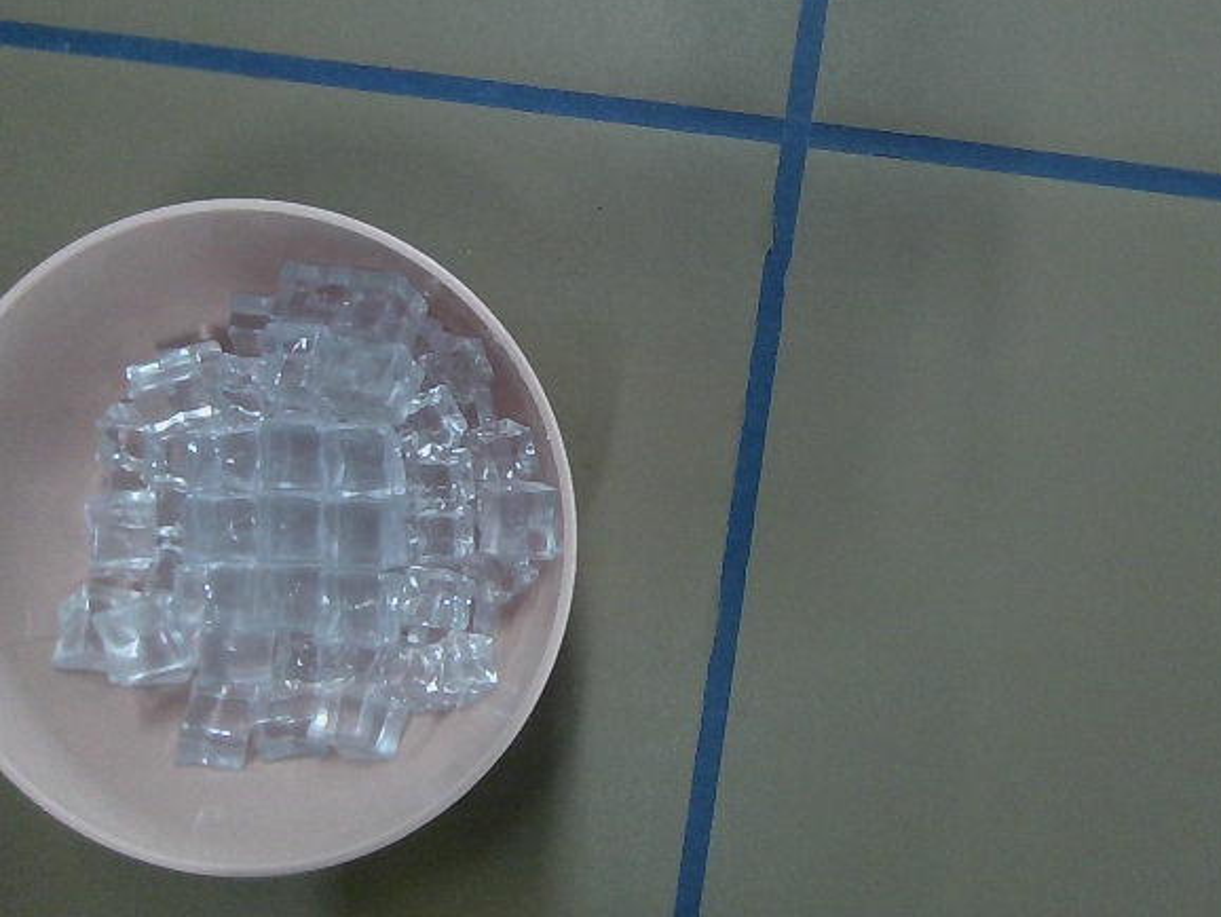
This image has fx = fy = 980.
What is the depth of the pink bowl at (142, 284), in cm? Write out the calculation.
Physical size ≈ 19.8 cm
Edge pixels: (288, 203), (288, 871)
Apparent size = 871 - 203 = 668 px
Depth = focal length × physical size / apparent size = 980 × 19.8 / 668 = 29.0 cm
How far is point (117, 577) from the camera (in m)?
0.333
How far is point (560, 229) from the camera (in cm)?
38.2
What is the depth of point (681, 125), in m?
0.380
